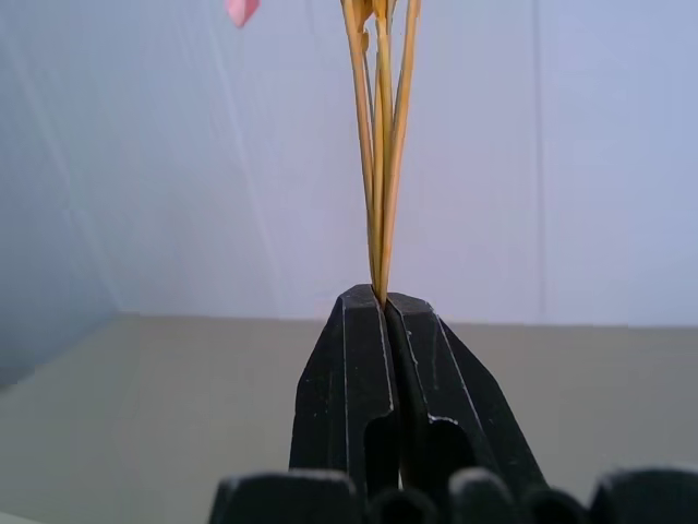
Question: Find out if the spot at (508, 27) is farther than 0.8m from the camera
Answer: no

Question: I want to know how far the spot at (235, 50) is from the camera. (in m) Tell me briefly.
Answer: Estimated at 0.54m.

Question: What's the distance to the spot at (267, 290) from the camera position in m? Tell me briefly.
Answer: Estimated at 0.68m.

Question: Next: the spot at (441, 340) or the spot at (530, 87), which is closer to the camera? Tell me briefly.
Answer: The spot at (441, 340), it seems.

